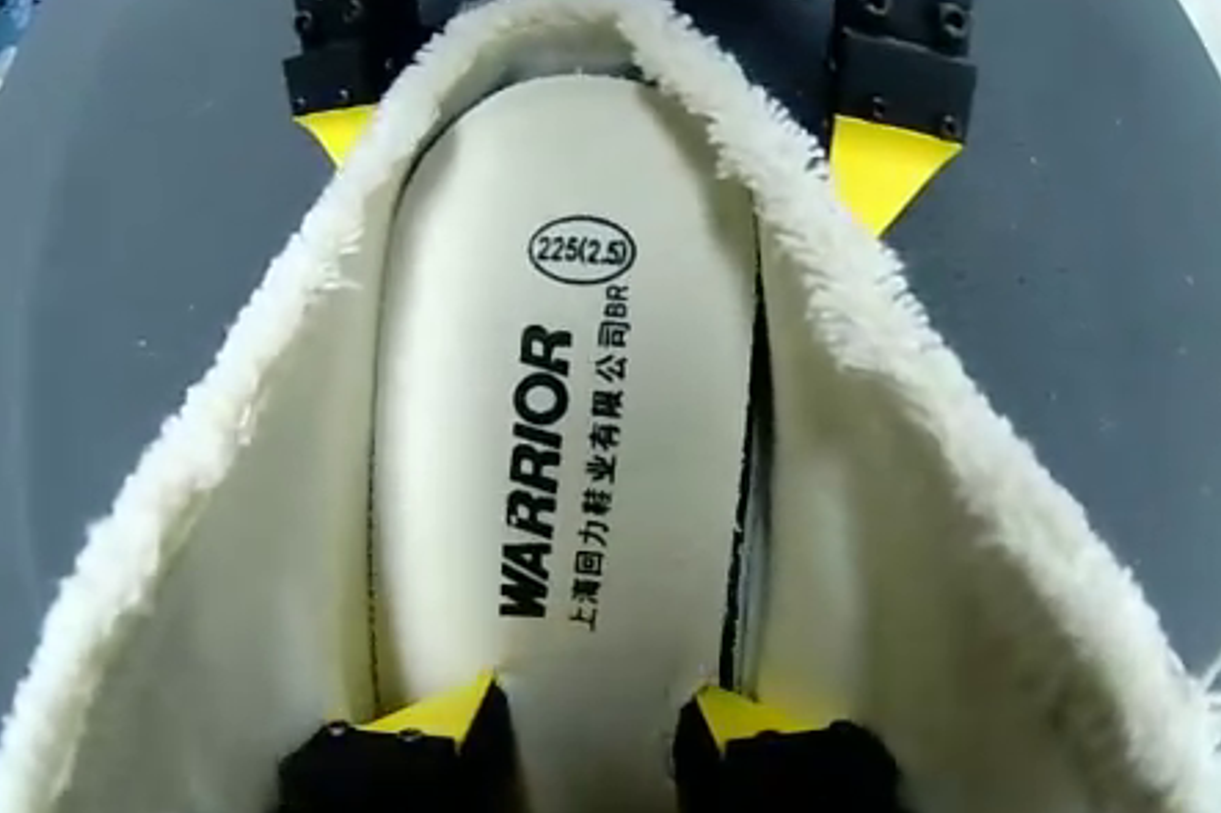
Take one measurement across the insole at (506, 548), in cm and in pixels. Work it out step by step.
Physical size ≈ 6.2 cm
Opposite edges: (374, 542), (735, 559)
Size in the image = √((735 - 374)² + (559 - 542)²) = 361 px
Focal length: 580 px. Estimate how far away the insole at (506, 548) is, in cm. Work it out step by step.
Distance = focal length · physical size / size in the image = 580 · 6.2 / 361 = 10.0 cm
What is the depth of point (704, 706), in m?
0.088
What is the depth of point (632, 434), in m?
0.093
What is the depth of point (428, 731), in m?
0.079
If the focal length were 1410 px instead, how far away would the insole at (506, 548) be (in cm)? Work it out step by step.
Distance = focal length · physical size / size in the image = 1410 · 6.2 / 361 = 24.2 cm
